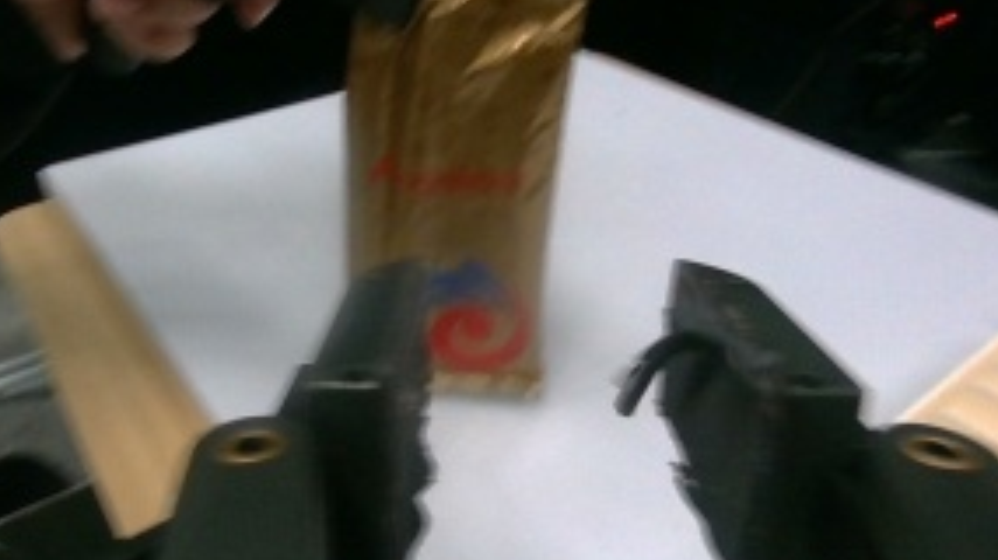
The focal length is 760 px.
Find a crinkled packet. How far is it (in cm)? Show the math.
Location: (453, 106)
Opposite edges: (352, 150), (554, 174)
Span in pixels = √((554 − 352)² + (174 − 150)²) = 203 px
True span ≈ 8.0 cm
Depth = focal length × true span ÷ span in pixels = 760 × 8.0 ÷ 203 = 30.0 cm
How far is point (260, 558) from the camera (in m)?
0.056
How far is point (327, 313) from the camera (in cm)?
42.9
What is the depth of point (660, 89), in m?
0.694
